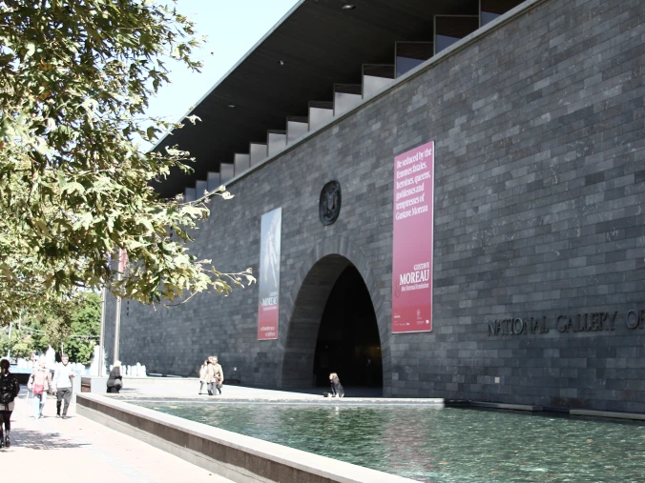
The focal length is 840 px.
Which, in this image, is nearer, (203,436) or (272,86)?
(203,436)

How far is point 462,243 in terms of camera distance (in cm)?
2212

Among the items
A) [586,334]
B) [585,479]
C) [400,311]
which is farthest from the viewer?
[400,311]

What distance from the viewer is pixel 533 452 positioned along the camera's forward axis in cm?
1112

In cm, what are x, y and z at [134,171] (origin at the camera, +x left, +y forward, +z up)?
(247, 1106, 91)

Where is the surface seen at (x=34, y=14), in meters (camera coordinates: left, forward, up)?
(3.10, 9.10, 2.45)

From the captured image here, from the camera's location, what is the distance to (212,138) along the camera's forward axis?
39.8 metres

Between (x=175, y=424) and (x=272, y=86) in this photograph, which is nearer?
(x=175, y=424)

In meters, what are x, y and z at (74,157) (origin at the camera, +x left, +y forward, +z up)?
(3.08, 10.49, 1.04)

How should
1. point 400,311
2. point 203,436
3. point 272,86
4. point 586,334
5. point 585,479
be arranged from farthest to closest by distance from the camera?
point 272,86 > point 400,311 > point 586,334 > point 203,436 > point 585,479

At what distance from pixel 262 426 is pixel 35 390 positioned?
8.05 m

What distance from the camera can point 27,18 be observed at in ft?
33.8

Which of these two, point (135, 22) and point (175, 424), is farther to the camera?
point (175, 424)

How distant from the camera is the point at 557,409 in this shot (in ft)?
60.6

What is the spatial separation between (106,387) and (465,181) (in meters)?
12.6

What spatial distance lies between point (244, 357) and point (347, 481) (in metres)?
29.7

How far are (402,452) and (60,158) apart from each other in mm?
5689

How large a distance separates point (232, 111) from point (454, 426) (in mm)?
23742

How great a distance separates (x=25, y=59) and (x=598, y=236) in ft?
39.6

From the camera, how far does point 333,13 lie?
26502mm

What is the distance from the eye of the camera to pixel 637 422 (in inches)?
629

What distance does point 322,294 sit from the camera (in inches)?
1262

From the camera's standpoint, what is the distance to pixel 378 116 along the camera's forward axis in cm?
2681
